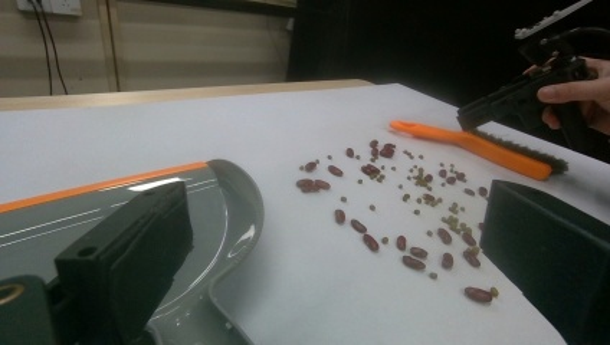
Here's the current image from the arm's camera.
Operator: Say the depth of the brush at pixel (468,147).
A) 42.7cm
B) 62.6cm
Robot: A
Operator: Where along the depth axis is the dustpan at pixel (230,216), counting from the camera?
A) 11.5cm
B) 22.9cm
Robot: B
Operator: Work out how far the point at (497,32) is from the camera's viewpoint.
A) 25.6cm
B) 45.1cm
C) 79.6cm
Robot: C
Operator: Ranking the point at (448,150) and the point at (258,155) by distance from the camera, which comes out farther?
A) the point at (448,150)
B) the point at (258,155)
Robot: A
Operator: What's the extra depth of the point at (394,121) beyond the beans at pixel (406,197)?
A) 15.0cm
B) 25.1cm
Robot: A
